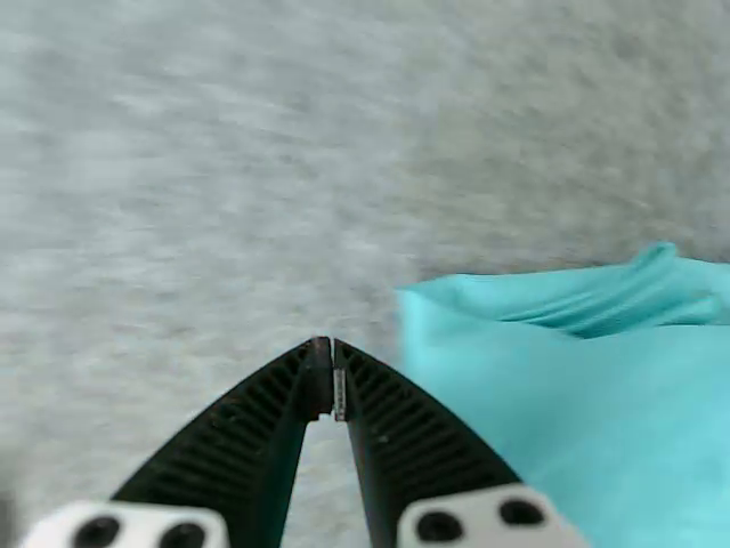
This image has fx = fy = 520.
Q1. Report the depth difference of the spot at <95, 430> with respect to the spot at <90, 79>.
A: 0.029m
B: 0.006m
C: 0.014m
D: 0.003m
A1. A

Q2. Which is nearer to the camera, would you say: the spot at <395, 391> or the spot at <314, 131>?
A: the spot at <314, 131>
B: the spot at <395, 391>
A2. B

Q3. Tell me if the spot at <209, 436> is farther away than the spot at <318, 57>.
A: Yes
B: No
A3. B

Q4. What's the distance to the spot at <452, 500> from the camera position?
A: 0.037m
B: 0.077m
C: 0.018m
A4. B

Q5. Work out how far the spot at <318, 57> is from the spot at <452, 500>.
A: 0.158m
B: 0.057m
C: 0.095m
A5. A

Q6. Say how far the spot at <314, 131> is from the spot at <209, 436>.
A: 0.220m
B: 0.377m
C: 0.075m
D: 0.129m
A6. D

